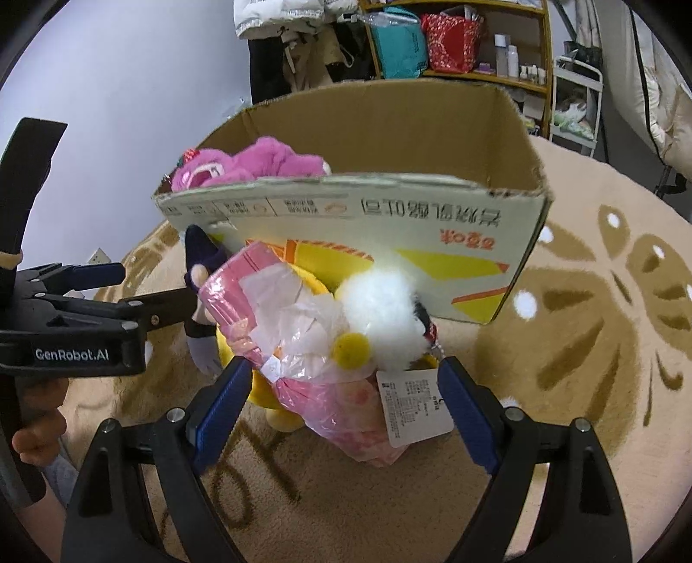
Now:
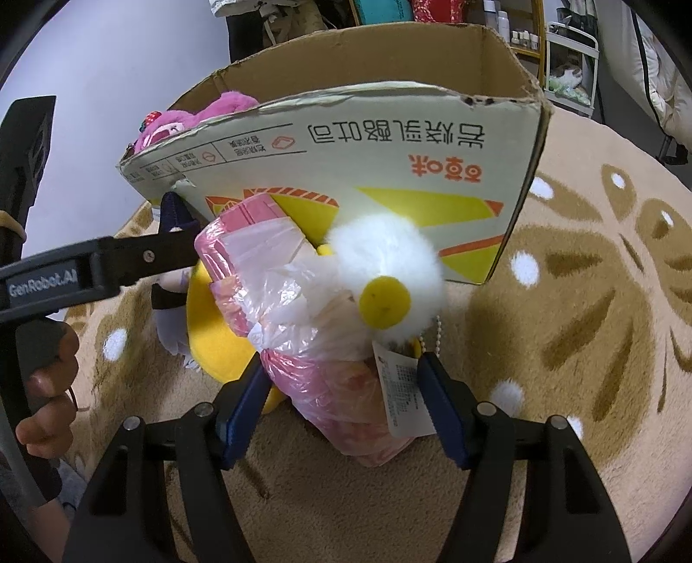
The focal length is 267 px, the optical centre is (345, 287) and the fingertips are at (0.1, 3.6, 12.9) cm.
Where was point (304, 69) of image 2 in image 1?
[331, 118]
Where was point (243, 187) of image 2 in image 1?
[288, 237]
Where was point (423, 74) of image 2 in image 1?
[439, 129]
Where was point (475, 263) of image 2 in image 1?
[482, 308]
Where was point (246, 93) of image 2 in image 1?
[281, 140]
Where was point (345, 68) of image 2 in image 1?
[369, 120]
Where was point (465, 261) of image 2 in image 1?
[474, 306]
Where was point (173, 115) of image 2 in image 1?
[211, 155]
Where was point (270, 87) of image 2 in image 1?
[298, 131]
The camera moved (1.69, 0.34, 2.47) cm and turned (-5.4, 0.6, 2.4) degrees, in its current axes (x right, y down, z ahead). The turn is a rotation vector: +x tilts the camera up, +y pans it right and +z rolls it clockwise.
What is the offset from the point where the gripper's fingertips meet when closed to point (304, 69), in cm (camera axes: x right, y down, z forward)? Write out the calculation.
Same point in image 1: (331, 118)
Lens distortion: too large to triangulate
Estimated depth ≈ 16.2 cm
Right of the camera ≈ -3.4 cm
Down from the camera ≈ -17.7 cm
Offset = (right, down, depth) − fingertips = (-3.4, -17.7, 16.2) − (0.1, 3.6, 12.9) = (-3.5, -21.3, 3.3) cm
Would closing now pinch that exact spot? no
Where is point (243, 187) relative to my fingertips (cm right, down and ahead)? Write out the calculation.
Same point in image 1: (288, 237)
Lens distortion: too large to triangulate
Estimated depth ≈ 11.2 cm
Right of the camera ≈ -4.8 cm
Down from the camera ≈ -4.7 cm
Offset = (right, down, depth) − fingertips = (-4.8, -4.7, 11.2) − (0.1, 3.6, 12.9) = (-4.9, -8.3, -1.7) cm
Would closing now pinch that exact spot? no
